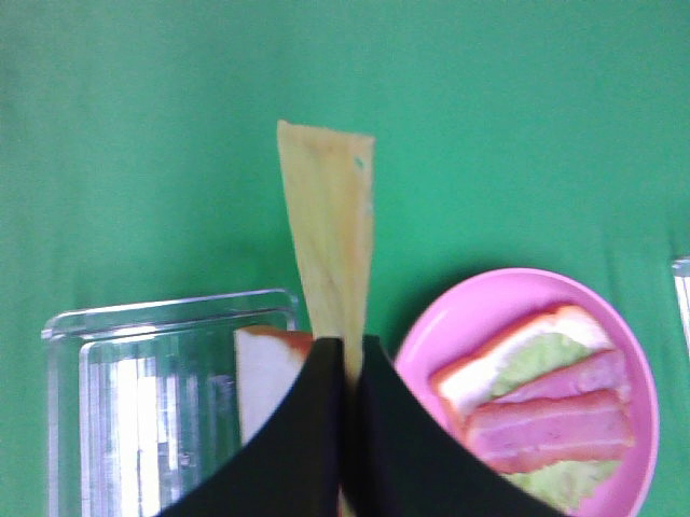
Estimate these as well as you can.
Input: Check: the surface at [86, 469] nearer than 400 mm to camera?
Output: Yes.
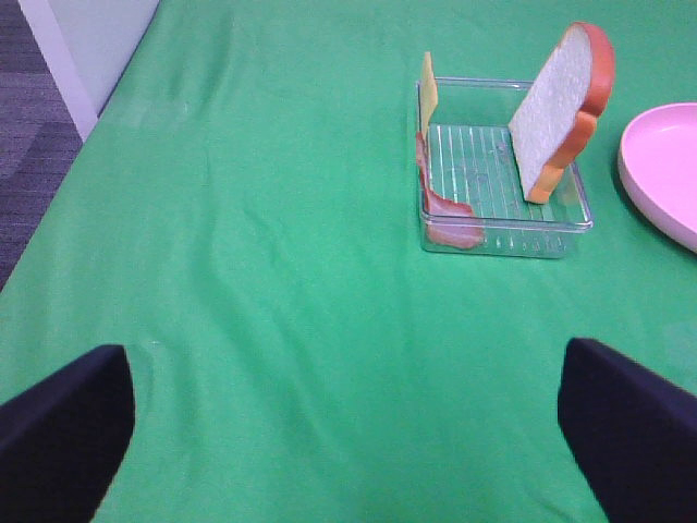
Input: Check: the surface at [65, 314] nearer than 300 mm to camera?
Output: No.
